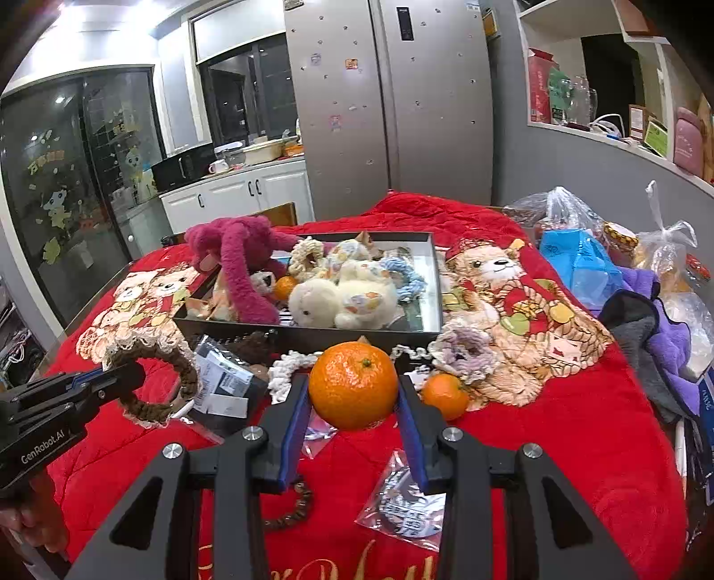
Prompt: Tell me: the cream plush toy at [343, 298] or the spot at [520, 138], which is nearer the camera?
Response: the cream plush toy at [343, 298]

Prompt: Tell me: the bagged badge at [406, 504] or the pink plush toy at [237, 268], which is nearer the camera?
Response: the bagged badge

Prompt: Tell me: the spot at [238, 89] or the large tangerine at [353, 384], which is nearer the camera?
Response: the large tangerine at [353, 384]

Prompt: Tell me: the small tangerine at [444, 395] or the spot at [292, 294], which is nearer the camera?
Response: the small tangerine at [444, 395]

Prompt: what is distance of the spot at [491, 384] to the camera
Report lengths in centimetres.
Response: 21.4 cm

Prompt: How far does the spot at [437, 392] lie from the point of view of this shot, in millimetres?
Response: 190 mm

